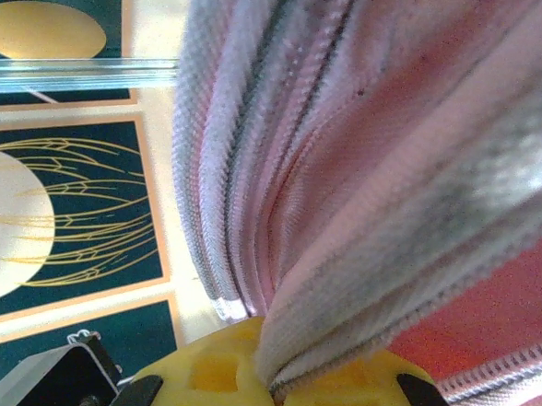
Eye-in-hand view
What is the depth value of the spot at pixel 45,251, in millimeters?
Its depth is about 612 millimeters.
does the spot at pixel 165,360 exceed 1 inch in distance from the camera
Yes.
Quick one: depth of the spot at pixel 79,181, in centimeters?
65 centimeters.
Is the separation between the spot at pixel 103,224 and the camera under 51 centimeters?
No.
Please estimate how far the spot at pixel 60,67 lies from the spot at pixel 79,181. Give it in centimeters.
Around 21 centimeters, point to point.
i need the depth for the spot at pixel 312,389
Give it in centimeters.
That's 6 centimeters.
